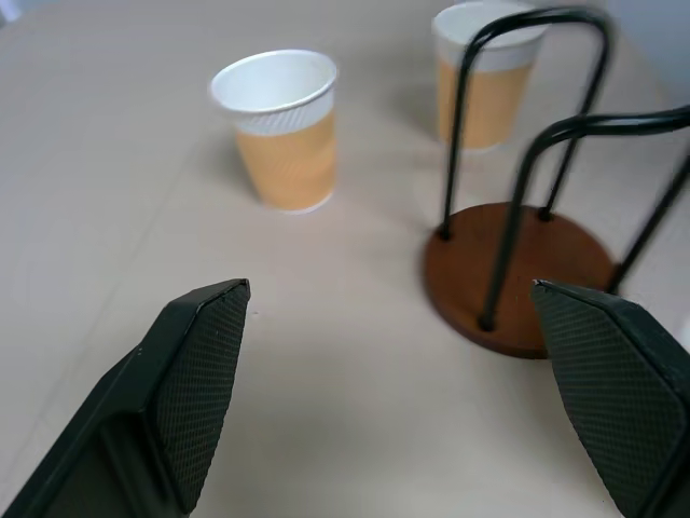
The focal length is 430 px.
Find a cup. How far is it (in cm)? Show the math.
Pixel: (276, 94)
Edge pixels: (271, 205), (274, 50)
Size in the image = √((274 - 271)² + (205 - 50)²) = 155 px
Physical size ≈ 9.8 cm
Distance from the camera = focal length × physical size / size in the image = 430 × 9.8 / 155 = 27.2 cm
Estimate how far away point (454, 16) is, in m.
0.29
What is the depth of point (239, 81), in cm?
26.6
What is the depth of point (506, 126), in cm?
30.5
